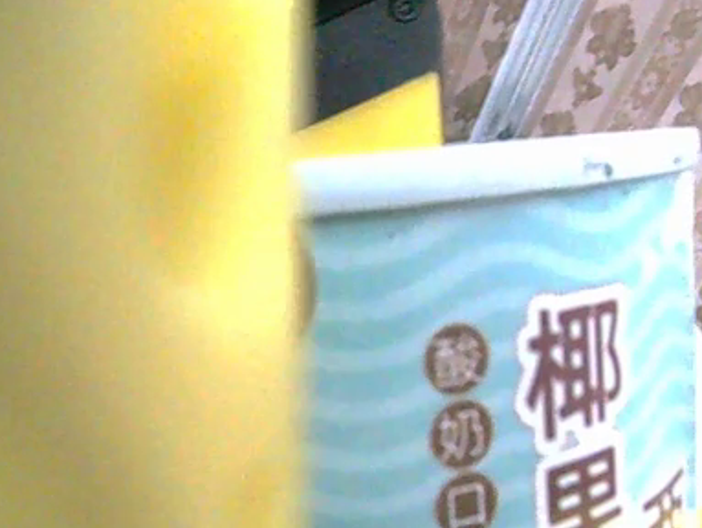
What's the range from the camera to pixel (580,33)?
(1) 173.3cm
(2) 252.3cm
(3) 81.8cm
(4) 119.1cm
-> 3
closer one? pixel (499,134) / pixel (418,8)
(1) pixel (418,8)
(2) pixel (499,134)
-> 1
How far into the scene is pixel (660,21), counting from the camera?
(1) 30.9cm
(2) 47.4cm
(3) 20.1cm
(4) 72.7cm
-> 4
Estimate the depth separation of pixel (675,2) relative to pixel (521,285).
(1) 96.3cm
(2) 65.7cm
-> 2
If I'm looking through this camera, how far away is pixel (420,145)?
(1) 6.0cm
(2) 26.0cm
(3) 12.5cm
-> 3
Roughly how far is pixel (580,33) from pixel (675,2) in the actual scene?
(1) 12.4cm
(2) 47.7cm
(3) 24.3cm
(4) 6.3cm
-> 1
